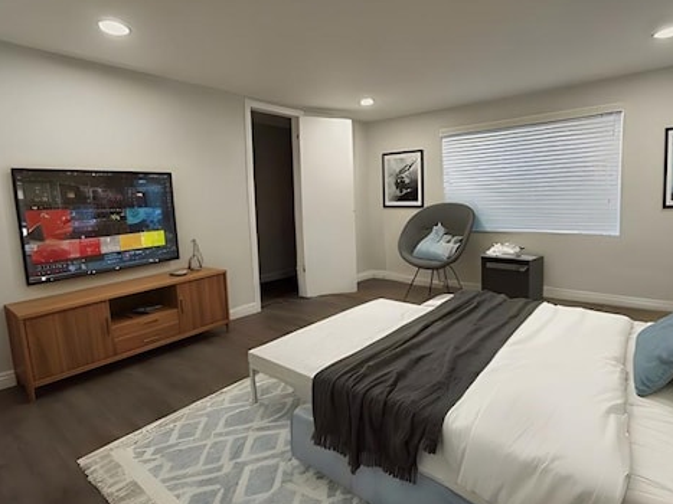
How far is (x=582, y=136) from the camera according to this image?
367 cm

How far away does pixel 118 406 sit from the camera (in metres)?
2.48

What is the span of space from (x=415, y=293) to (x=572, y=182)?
7.36ft

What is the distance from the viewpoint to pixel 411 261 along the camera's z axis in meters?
4.30

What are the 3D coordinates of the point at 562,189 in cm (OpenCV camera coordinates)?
(254, -70, 390)

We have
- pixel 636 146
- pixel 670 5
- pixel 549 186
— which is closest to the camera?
pixel 670 5

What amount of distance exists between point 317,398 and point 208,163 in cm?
289

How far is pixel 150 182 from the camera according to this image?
3.35m

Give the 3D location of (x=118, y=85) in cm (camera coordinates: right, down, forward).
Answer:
(-180, -140, 316)

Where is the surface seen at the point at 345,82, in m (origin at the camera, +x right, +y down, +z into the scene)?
(0.10, -1.67, 3.56)

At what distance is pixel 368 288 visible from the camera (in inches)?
201

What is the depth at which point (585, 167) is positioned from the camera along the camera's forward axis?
3.71 meters

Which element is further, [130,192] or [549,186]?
[549,186]

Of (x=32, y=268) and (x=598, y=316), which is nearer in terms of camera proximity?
(x=598, y=316)

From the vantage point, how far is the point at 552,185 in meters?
3.96

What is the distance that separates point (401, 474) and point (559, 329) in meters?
1.20

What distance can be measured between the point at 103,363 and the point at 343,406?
7.07 feet

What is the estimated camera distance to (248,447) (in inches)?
79.2

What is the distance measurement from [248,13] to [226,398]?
2.41 m

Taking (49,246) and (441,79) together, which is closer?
(49,246)

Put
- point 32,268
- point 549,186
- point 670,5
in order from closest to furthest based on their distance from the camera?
point 670,5, point 32,268, point 549,186

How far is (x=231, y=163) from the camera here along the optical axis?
13.0 feet

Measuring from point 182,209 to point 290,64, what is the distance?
1692 mm
